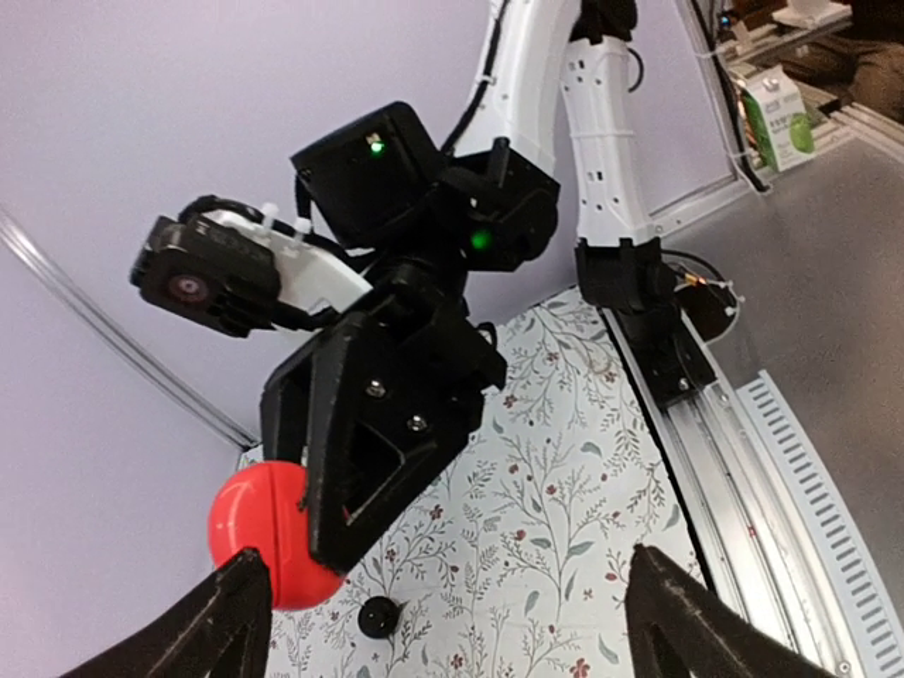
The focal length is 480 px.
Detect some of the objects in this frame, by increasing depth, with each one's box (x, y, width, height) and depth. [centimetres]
- black round knob: [357, 596, 43, 44]; 45.0 cm
- green and white package: [742, 66, 73, 105]; 50.0 cm

